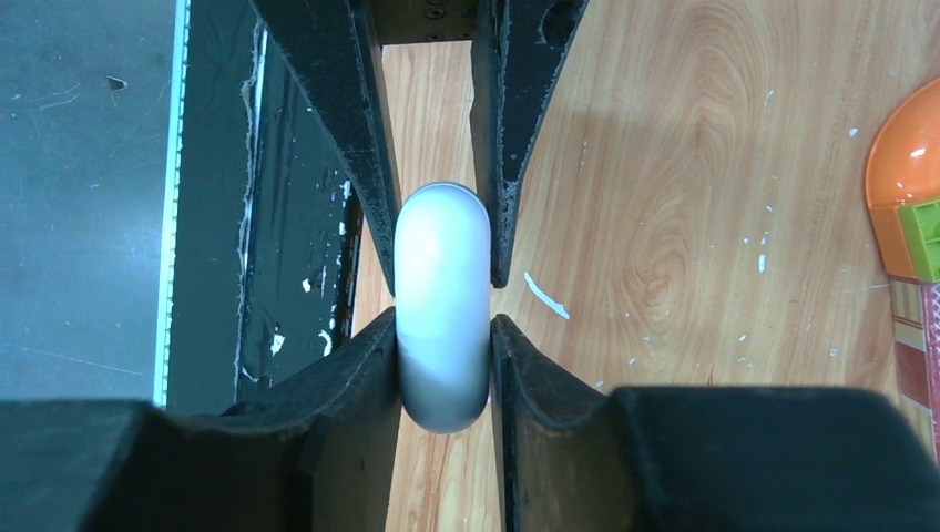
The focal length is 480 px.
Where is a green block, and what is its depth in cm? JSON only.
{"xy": [921, 213], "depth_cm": 18.9}
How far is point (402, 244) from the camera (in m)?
0.113
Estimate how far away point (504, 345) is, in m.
0.111
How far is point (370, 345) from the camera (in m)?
0.111
